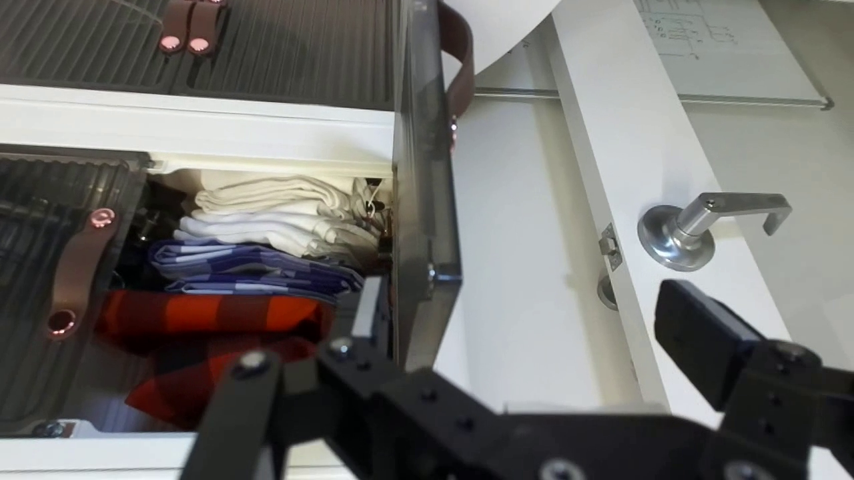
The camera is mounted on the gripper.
What does the brown handle @ (84, 249) measure across? Use millimeters. No need to be exact.
Answer: 22 mm
Distance of the metal lever @ (674, 234) from the lens? Use millimeters. No need to be exact.
Answer: 571 mm
I'd like the real length of the brown handle @ (84, 249), please. Use millimeters. No need to be exact.
Answer: 90 mm
distance from the brown handle @ (84, 249) to the metal lever @ (674, 234)? Use millimeters. No need to be exact.
Answer: 568 mm
